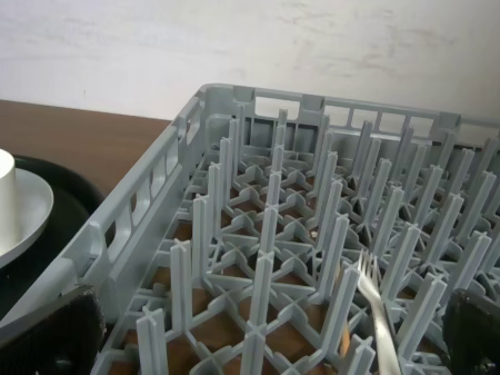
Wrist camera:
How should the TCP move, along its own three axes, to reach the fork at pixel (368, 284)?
Go 8.0 cm to the right, 14.0 cm down and 16.6 cm forward.

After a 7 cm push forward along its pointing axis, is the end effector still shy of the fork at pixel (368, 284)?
Yes

